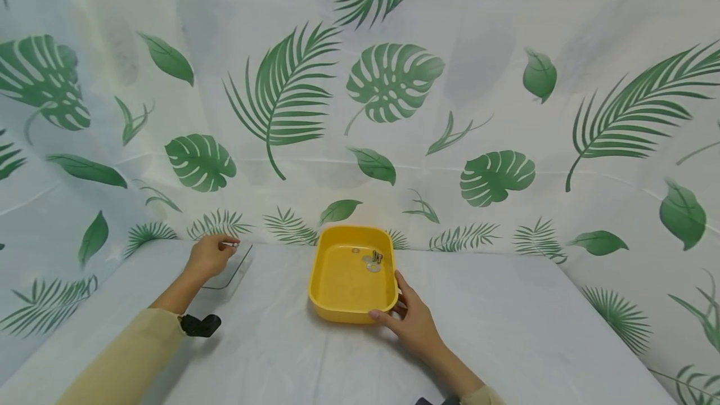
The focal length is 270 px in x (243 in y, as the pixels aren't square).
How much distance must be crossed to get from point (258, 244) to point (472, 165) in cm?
52.8

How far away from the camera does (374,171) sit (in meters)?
0.55

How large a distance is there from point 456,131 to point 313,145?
0.26 meters

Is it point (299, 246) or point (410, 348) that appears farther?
point (299, 246)

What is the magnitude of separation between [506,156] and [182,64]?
0.59m

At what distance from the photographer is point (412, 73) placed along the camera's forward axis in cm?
43.0

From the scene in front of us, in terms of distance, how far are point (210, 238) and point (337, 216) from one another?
0.27 metres

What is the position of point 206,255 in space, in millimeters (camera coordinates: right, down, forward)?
(-247, 101, 472)

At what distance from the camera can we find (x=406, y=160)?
52.5 centimetres

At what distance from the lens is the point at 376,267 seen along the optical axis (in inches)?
24.74

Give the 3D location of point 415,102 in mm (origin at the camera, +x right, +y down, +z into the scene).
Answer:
(112, -186, 457)

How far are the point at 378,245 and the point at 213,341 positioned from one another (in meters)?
0.38

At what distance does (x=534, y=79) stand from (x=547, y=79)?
0.074 feet

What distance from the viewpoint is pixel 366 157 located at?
1.747 ft

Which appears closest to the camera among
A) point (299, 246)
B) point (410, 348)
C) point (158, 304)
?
point (158, 304)

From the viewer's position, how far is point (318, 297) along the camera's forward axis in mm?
538

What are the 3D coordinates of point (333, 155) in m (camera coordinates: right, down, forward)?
(-0.031, -0.102, 0.533)

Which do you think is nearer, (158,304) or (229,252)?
(158,304)

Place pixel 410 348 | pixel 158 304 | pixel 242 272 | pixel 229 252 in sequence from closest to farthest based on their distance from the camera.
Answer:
pixel 158 304
pixel 410 348
pixel 229 252
pixel 242 272

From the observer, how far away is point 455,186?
1.828ft

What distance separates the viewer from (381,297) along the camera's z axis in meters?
0.56

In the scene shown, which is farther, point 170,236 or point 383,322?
point 170,236

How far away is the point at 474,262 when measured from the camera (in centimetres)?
65.2
